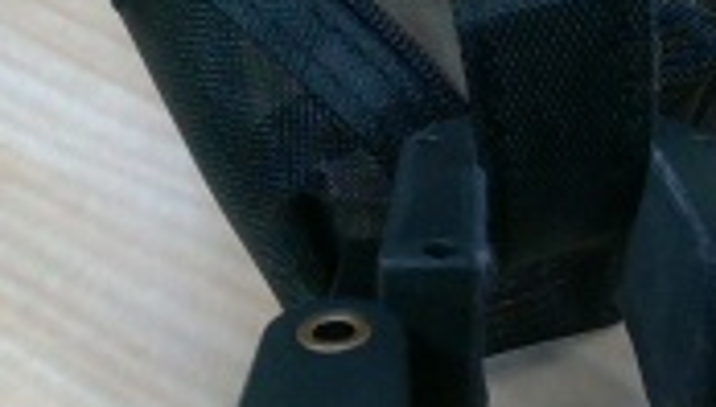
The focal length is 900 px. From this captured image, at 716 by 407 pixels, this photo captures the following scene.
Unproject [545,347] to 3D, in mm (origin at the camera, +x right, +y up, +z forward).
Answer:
(31, -24, 148)

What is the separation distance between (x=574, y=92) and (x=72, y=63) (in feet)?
0.473

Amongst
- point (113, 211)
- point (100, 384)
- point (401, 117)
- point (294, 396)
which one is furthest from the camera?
point (113, 211)

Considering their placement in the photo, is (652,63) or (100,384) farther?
(100,384)

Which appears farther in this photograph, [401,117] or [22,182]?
[22,182]

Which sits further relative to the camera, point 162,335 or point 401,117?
point 162,335

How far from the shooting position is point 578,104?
8.7cm

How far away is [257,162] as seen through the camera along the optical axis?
11.1cm

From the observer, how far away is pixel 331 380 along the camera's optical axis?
67 millimetres

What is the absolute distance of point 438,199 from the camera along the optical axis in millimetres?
83

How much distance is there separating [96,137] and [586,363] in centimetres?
10.8

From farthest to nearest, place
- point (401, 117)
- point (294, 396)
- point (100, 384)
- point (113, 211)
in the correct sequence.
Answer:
point (113, 211) → point (100, 384) → point (401, 117) → point (294, 396)

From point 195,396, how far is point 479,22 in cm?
9.3

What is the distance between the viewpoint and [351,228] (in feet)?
0.353

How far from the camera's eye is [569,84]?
0.282ft

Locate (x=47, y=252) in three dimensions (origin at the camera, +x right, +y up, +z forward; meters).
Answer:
(-0.056, -0.009, 0.173)

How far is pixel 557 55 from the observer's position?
0.277ft

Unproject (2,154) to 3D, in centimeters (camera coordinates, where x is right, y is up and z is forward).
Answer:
(-7.0, 1.0, 18.9)

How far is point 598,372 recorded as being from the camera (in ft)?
0.473

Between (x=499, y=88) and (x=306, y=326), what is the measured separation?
0.099ft

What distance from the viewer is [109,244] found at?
173 mm

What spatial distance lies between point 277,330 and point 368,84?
0.037 metres

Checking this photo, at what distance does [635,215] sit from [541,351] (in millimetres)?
58
